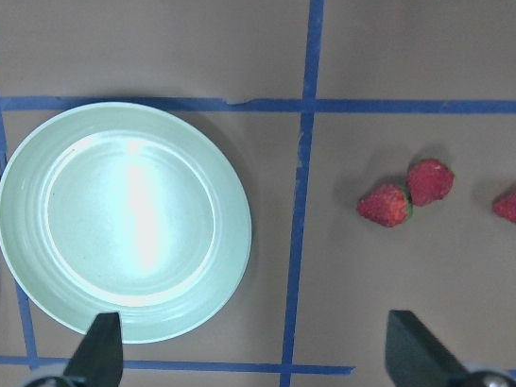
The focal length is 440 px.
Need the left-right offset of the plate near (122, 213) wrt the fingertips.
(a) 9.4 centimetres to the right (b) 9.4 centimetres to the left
b
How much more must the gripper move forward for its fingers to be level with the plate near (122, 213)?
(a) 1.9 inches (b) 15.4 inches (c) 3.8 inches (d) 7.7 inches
d
